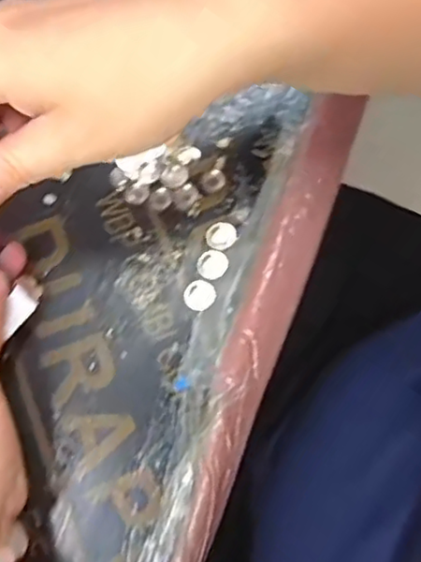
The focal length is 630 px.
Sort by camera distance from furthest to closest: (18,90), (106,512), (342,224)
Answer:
(342,224) > (106,512) > (18,90)

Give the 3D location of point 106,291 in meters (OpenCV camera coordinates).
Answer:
(-0.058, 0.006, 0.350)

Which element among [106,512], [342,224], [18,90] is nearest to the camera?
[18,90]

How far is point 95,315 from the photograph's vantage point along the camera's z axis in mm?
347

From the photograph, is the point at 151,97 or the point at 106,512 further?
the point at 106,512

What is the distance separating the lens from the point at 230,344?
0.348 m

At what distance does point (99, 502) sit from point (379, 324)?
296 millimetres

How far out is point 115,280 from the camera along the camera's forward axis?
1.154 feet

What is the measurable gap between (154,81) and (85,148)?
0.038 metres

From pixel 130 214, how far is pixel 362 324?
10.38 inches

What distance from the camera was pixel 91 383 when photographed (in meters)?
0.342

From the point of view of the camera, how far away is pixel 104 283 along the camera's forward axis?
1.150ft

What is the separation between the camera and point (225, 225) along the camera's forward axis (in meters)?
0.357

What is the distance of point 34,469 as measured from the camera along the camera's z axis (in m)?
0.332

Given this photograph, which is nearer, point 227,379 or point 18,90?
point 18,90

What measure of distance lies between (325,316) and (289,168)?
0.213m

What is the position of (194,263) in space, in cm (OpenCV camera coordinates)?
(-1.0, -1.0, 35.7)

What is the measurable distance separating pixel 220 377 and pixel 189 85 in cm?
17.6

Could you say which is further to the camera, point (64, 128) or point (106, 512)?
point (106, 512)

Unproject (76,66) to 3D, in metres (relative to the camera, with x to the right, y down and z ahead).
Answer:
(-0.046, -0.074, 0.205)

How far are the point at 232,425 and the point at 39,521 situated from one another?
0.353 feet

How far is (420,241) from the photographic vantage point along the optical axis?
549mm

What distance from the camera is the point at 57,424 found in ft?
1.105
